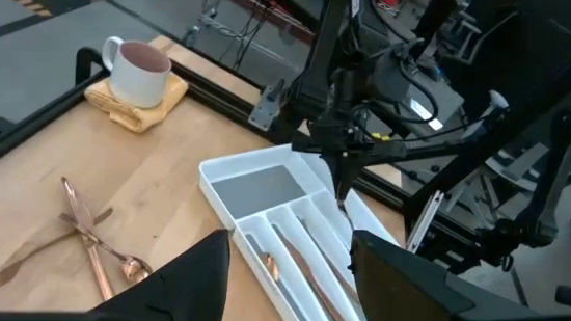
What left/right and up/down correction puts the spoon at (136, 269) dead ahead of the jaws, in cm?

left 18.5 and down 20.6

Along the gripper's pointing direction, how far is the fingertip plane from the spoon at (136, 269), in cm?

30.2

